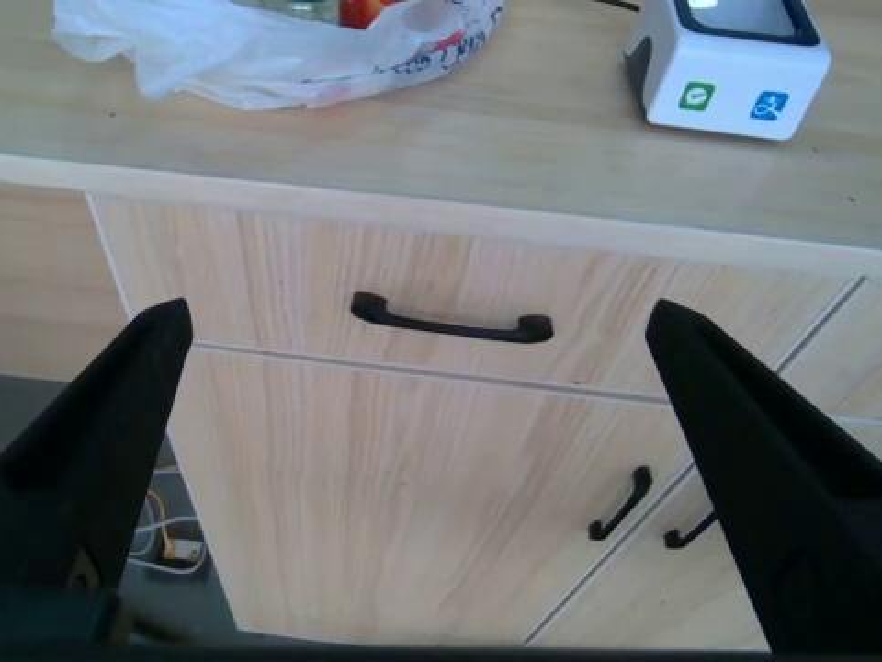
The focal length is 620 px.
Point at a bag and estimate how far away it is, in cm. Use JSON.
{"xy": [256, 57], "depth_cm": 33.1}
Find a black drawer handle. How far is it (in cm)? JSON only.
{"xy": [598, 530], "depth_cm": 56.1}
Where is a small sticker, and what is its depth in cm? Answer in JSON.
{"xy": [701, 91], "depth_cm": 36.8}
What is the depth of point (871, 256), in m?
0.320
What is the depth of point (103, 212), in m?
0.341
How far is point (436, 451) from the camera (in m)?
0.498
